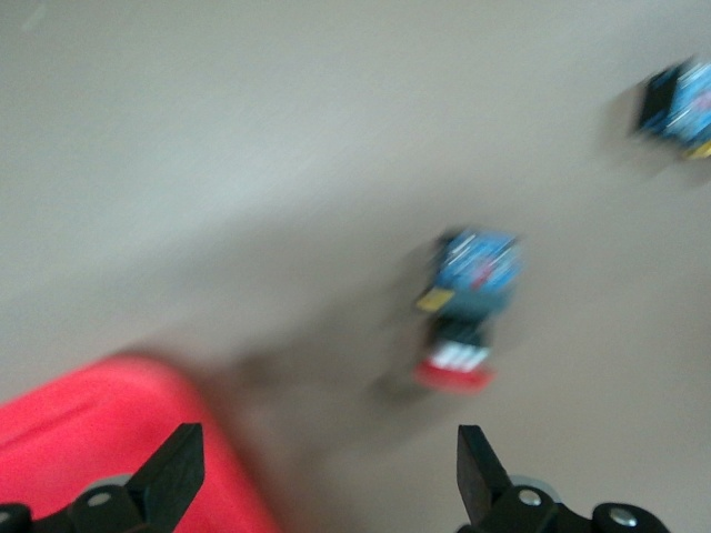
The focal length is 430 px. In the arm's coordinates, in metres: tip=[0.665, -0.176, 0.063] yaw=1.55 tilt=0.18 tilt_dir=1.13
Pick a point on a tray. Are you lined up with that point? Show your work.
Tray: at (100, 433)
Going straight down, the gripper lands at: (318, 366)
Offset right in the picture ≈ -0.112 m
Offset up in the picture ≈ -0.024 m
Picture right, in the arm's axes = (cos(yaw), sin(yaw)) = (cos(1.55), sin(1.55)) = (0.021, 1.000)
Picture up, in the arm's axes = (-sin(yaw), cos(yaw)) = (-1.000, 0.021)
Move = offset right × picture right + offset up × picture up = -0.112 × (0.021, 1.000) + (-0.024) × (-1.000, 0.021) = (0.022, -0.113) m
New position = tip + move = (0.665, -0.176) + (0.022, -0.113) = (0.687, -0.289) m
Distance to move = √(0.022² + (-0.113)²) = 0.115 m
Lined up (within 0.02 m)? 0.115 ≥ 0.02, so no
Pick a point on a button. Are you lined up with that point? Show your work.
Button: at (467, 300)
Going straight down, the gripper lands at: (318, 366)
Offset right in the picture ≈ 0.074 m
Offset up in the picture ≈ 0.038 m
Picture right, in the arm's axes = (cos(yaw), sin(yaw)) = (cos(1.55), sin(1.55)) = (0.021, 1.000)
Picture up, in the arm's axes = (-sin(yaw), cos(yaw)) = (-1.000, 0.021)
Move = offset right × picture right + offset up × picture up = 0.074 × (0.021, 1.000) + 0.038 × (-1.000, 0.021) = (-0.036, 0.075) m
New position = tip + move = (0.665, -0.176) + (-0.036, 0.075) = (0.629, -0.101) m
Distance to move = √((-0.036)² + 0.075²) = 0.083 m
Lined up (within 0.02 m)? 0.083 ≥ 0.02, so no
